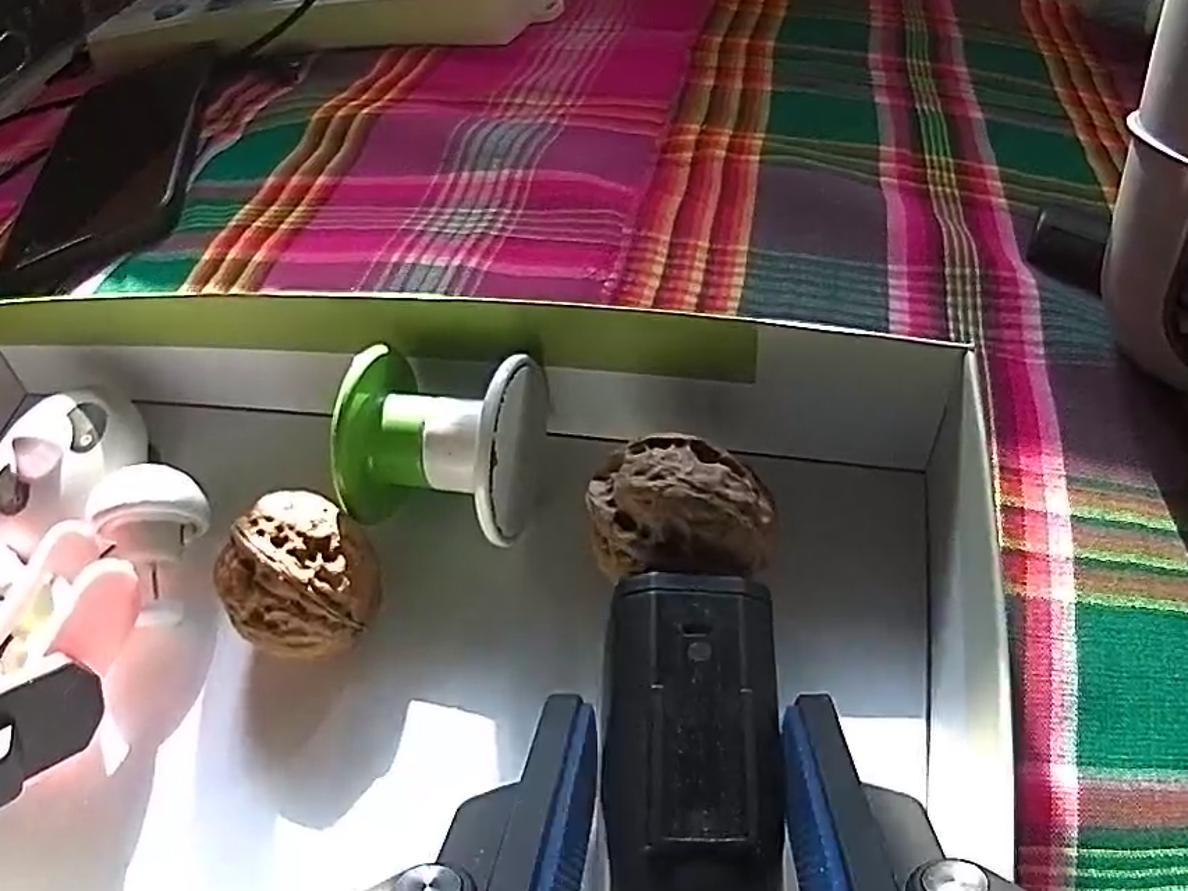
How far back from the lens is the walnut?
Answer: It's 133 mm away.
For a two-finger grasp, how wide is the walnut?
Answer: Best guess: 30 mm.
